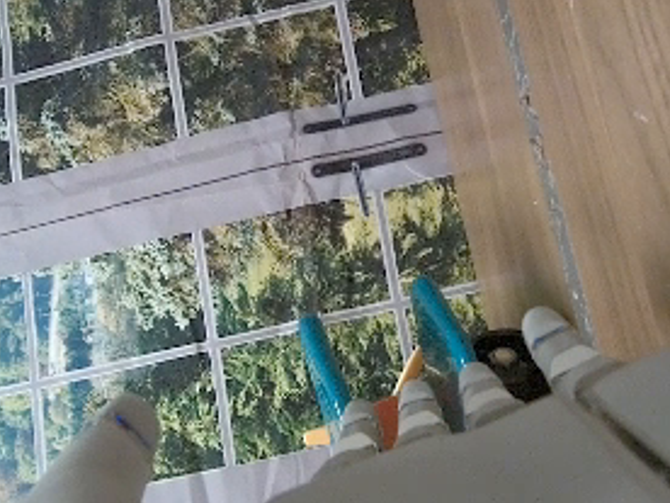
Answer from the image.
Could you check which is nearer to the camera, the point at x=615, y=297 or the point at x=195, y=283?
Answer:
The nearer one is the point at x=615, y=297.
Find the depth of the point at x=285, y=385. Use inches.
Answer:
22 inches.
Along the viewing direction, how far away is the point at x=299, y=190, in inches?
Answer:
Looks like 23 inches.
How far into the scene is the point at x=188, y=64, counting from the camera, in inches?
Answer:
About 25 inches.
How far from the camera would you say the point at x=571, y=40 is, in inches?
Answer:
It's roughly 10 inches from the lens.
Depth to the point at x=508, y=88, please. Use inches.
Answer:
13 inches from the camera.
How much is the distance from the point at x=299, y=190 to the point at x=615, y=297, in inches?
Answer:
approx 15 inches
